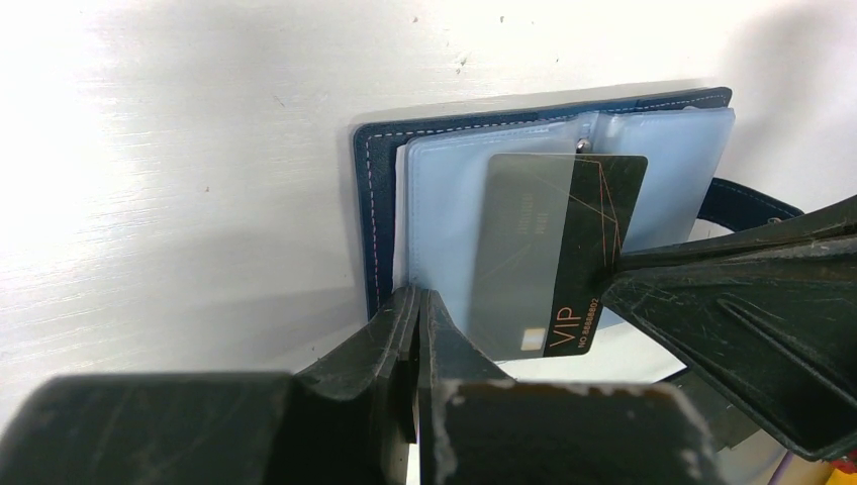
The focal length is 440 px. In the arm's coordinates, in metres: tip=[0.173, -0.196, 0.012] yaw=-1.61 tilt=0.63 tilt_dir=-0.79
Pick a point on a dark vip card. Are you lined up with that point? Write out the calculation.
Dark vip card: at (567, 254)
Going straight down, the gripper lands at: (411, 285)
Offset right in the image: about 0.052 m
Offset up in the image: about 0.010 m
Image right, in the arm's axes = (cos(yaw), sin(yaw)) = (cos(-1.61), sin(-1.61)) = (-0.039, -0.999)
Image up, in the arm's axes = (-sin(yaw), cos(yaw)) = (0.999, -0.039)
Move = offset right * image right + offset up * image up = 0.052 * (-0.039, -0.999) + 0.010 * (0.999, -0.039) = (0.008, -0.052) m
New position = tip + move = (0.173, -0.196) + (0.008, -0.052) = (0.181, -0.248) m
Length of the move = sqrt(0.008^2 + (-0.052)^2) = 0.053 m
Lined up (within 0.02 m)? 0.053 >= 0.02, so no
